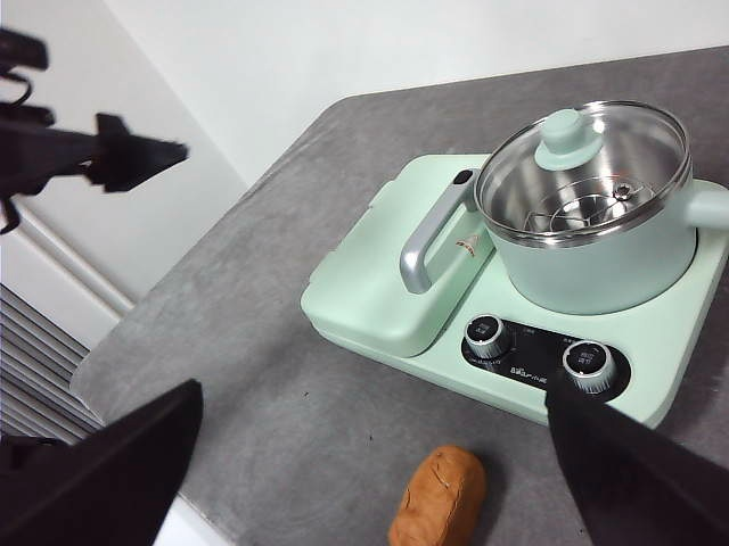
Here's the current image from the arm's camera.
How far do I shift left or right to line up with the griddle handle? Right 4.8 cm.
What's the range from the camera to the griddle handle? 45.7 cm.
